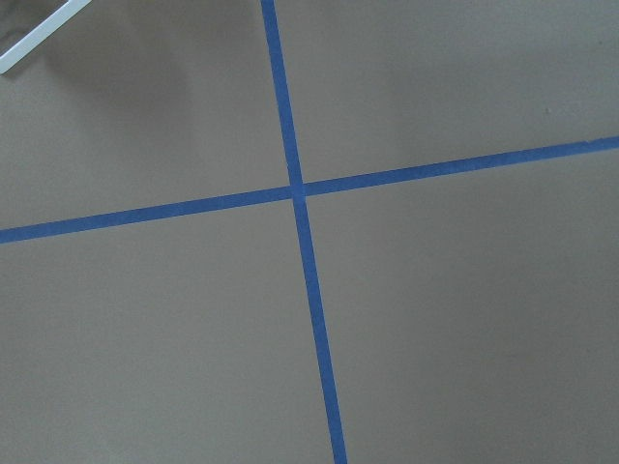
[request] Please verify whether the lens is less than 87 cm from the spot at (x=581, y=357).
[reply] Yes.
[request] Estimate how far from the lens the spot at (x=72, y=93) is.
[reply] Approx. 32.6 cm.
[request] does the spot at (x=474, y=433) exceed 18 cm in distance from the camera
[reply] Yes.
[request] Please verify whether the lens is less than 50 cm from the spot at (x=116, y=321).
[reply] Yes.
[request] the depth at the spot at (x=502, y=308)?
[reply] Approx. 34.6 cm.
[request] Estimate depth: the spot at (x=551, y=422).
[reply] Approx. 34.8 cm.
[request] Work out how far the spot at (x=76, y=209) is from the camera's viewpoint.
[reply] Approx. 32.6 cm.
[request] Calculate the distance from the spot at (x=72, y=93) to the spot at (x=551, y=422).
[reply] Approx. 43.8 cm.
